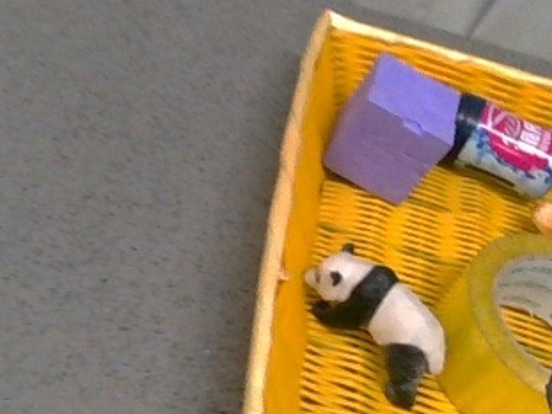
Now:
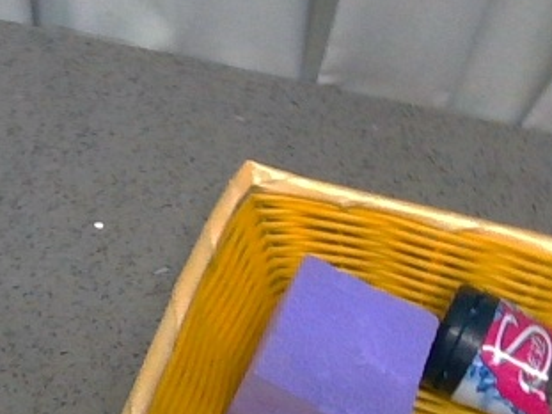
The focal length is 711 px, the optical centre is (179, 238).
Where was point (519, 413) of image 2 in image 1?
[500, 160]
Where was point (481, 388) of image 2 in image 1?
[479, 144]
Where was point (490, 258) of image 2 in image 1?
[477, 81]
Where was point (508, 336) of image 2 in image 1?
[494, 116]
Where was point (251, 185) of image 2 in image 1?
[328, 25]
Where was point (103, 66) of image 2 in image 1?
out of view
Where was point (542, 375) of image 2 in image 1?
[514, 137]
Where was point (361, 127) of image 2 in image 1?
hidden
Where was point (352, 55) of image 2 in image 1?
out of view
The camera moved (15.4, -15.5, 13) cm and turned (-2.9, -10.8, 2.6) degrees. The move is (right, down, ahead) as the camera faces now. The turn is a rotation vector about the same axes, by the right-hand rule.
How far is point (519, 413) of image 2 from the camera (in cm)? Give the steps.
Same point in image 1: (500, 160)
Lens distortion: small
Corrected for the turn = (500, 160) rotated by (2.9, 10.8, -2.6) degrees = (677, 93)
Shift in y = 93 - 413 = -320 px
Pixels from centre = 93 - 238 = -145 px
Depth = (focal length · move down - pixels from centre · move ahead) / shift = (711 · (-15.5) - (-145) · 13) / (-320) = (-11020.5 - (-1885)) / (-320) = -9135.5 / (-320) = 28.5 cm
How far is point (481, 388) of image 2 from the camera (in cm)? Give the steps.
Same point in image 1: (479, 144)
Lens distortion: small
Corrected for the turn = (479, 144) rotated by (2.9, 10.8, -2.6) degrees = (650, 76)
Shift in y = 76 - 388 = -312 px
Pixels from centre = 76 - 238 = -162 px
Depth = (focal length · move down - pixels from centre · move ahead) / shift = (711 · (-15.5) - (-162) · 13) / (-312) = (-11020.5 - (-2106)) / (-312) = -8914.5 / (-312) = 28.6 cm
